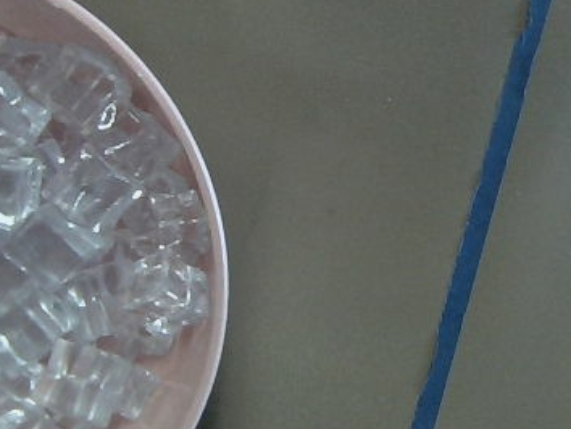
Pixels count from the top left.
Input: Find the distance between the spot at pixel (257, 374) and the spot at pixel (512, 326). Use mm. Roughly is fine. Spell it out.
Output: one hundred thirteen millimetres
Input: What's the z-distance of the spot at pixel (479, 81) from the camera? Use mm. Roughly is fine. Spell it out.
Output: three hundred nine millimetres
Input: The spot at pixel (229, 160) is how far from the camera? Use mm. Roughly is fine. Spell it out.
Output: three hundred twenty millimetres
